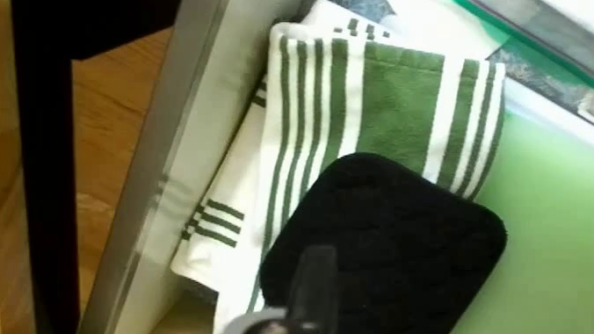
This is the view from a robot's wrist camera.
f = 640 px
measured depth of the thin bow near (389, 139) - Thin bow not visible
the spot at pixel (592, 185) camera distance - 0.481 metres
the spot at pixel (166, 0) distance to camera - 0.509 metres
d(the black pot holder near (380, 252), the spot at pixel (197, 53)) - 0.193 metres
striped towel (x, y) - (398, 94)
